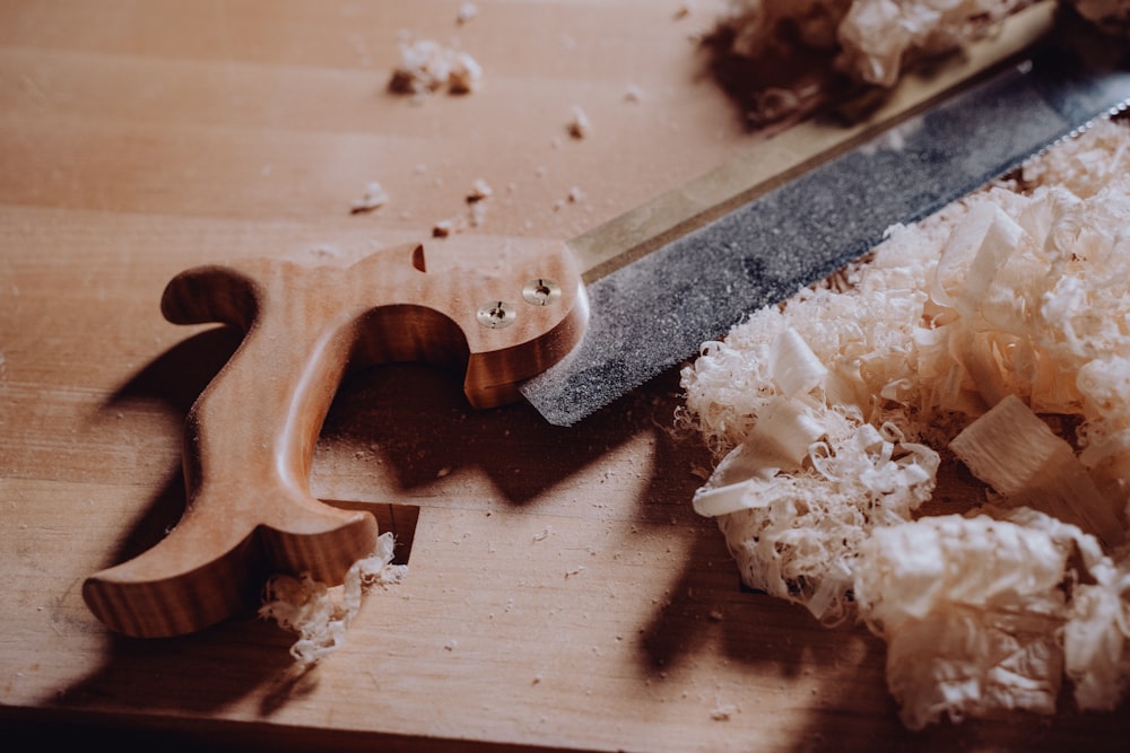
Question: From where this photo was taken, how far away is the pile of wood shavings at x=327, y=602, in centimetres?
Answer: I'd estimate 35.2 cm.

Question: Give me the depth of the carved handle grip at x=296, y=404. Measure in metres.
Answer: I'd estimate 0.363 m.

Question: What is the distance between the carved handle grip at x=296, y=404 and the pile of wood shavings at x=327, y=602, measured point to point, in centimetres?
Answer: I get 5.0 cm.

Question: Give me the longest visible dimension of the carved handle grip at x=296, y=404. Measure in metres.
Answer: Approximately 0.151 m.

